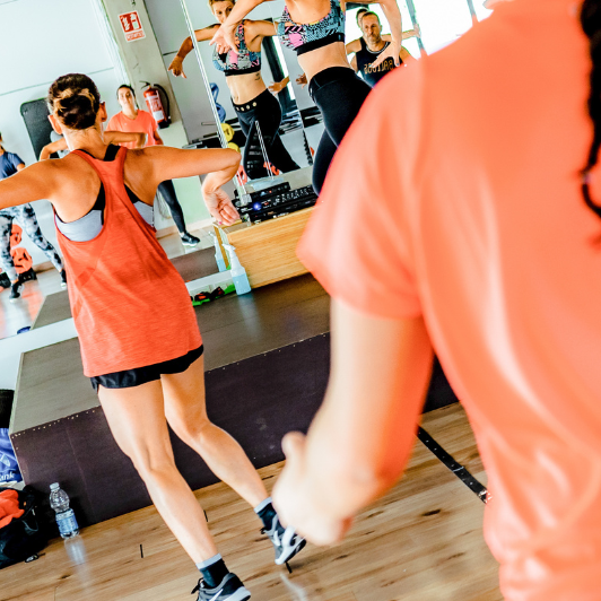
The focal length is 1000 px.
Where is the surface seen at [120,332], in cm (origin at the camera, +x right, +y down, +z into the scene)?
(-48, 8, 264)

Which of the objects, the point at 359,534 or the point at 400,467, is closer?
the point at 400,467

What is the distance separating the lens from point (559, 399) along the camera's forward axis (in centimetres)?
67

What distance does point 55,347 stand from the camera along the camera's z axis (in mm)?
5062

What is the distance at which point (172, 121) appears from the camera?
207 inches

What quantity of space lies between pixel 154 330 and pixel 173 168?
0.44 metres

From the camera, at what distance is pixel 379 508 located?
330 cm

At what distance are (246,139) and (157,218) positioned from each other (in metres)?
0.75

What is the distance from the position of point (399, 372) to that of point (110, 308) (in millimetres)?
2037

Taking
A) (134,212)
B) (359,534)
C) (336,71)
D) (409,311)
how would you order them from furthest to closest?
(336,71)
(359,534)
(134,212)
(409,311)

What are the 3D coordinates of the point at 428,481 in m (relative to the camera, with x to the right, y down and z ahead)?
(0.42, 0.60, 3.42)

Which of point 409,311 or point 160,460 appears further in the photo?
point 160,460

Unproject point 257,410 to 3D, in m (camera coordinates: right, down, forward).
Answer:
(-0.17, 0.42, 3.90)

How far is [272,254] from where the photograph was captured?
5.06 meters

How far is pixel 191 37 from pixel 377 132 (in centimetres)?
474

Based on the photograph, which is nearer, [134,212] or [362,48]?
[134,212]

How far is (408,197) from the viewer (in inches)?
25.5

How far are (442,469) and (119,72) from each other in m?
2.86

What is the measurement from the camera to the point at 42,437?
378cm

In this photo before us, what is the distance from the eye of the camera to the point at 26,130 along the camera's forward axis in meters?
5.16

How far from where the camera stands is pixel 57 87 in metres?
2.59

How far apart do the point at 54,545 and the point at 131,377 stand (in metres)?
1.48

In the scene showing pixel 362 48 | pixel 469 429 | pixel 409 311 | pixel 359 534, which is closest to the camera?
pixel 409 311
